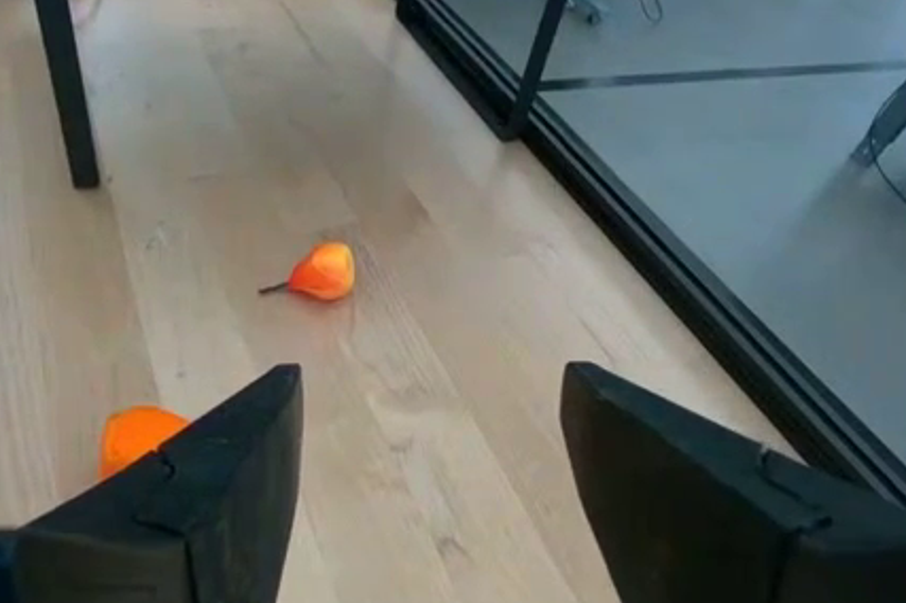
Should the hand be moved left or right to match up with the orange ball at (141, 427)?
left
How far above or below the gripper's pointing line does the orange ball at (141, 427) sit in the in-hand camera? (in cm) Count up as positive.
-9.6
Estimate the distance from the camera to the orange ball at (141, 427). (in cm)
26.9
